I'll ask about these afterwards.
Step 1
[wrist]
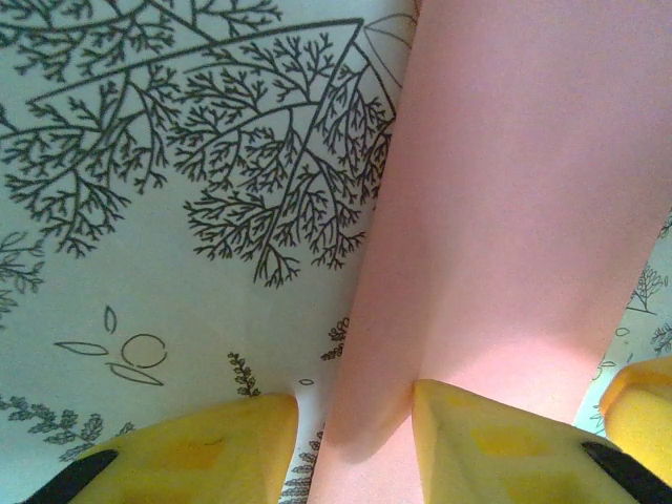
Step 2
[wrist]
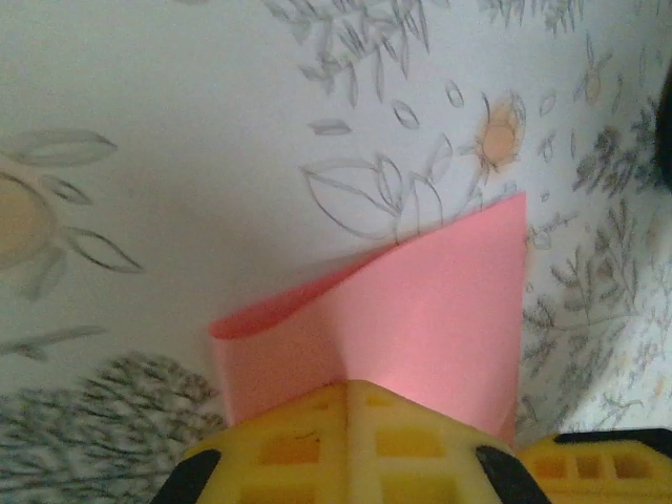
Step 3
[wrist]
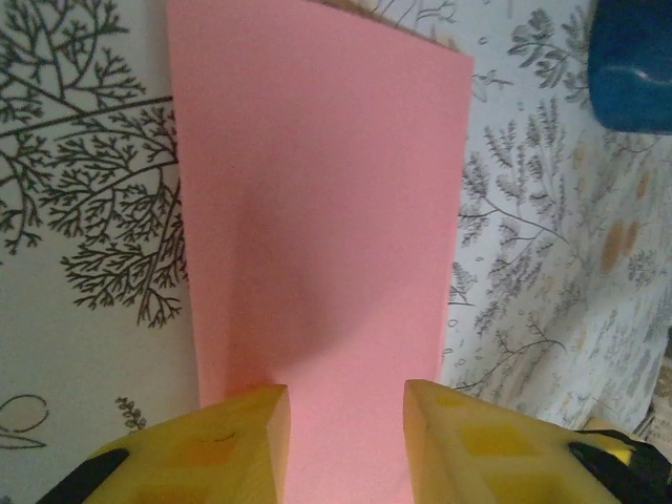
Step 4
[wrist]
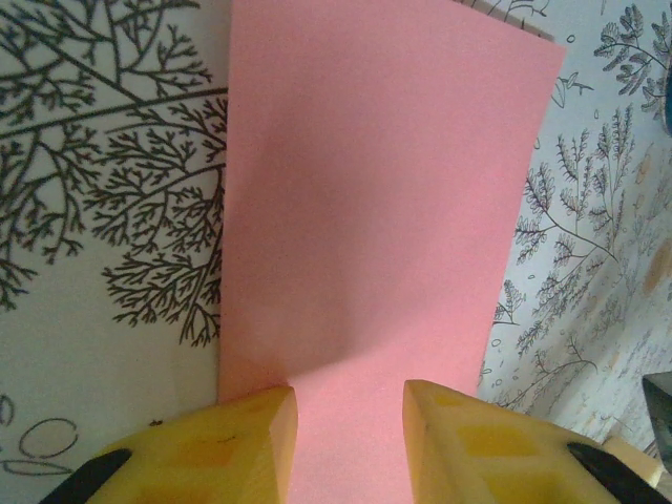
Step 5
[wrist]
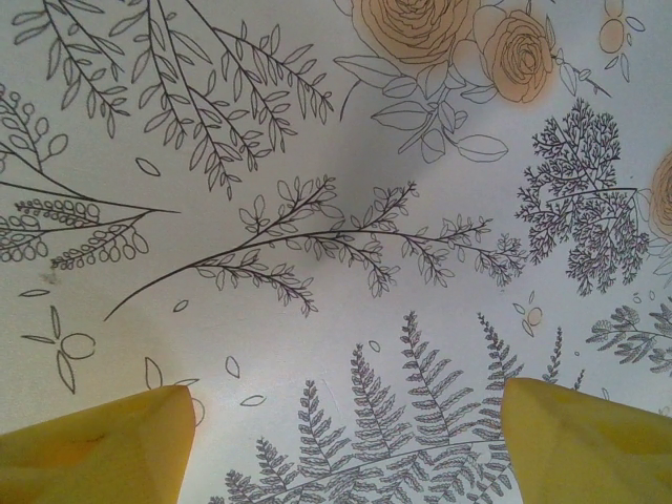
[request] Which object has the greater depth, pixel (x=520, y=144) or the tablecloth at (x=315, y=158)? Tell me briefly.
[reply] Pixel (x=520, y=144) is the more distant one.
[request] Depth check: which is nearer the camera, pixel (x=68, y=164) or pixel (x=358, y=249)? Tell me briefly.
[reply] Pixel (x=68, y=164) is closer to the camera.
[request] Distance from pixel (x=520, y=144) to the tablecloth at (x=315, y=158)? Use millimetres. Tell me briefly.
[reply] Looks like 72 millimetres.
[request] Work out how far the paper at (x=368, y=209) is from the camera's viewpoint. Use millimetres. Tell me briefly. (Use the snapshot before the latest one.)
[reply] About 90 millimetres from the camera.
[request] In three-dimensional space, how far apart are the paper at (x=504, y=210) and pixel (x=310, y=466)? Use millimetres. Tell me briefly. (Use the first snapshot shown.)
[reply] Approximately 75 millimetres.
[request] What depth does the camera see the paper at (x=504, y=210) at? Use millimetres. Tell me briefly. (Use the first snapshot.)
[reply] Maybe 88 millimetres.
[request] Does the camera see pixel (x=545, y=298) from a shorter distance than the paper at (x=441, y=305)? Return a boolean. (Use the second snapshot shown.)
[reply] false
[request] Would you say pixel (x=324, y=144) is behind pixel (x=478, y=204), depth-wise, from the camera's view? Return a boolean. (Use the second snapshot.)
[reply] false
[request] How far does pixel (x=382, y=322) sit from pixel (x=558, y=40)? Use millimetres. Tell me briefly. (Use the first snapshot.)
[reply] About 65 millimetres.
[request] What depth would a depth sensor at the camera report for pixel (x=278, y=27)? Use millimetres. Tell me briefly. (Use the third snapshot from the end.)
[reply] 85 millimetres.
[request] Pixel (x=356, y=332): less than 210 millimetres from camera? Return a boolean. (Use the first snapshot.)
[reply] true
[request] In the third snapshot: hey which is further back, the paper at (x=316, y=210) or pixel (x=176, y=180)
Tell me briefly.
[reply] The paper at (x=316, y=210) is deeper.
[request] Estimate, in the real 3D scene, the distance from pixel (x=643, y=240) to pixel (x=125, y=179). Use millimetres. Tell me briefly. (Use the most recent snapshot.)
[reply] About 194 millimetres, straight-line.
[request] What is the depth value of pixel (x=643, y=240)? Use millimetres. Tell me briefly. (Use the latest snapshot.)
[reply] 171 millimetres from the camera.
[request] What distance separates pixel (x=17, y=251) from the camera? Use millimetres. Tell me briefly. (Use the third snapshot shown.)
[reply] Around 66 millimetres.
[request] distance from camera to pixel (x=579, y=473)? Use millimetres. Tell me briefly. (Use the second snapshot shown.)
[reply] Approximately 140 millimetres.
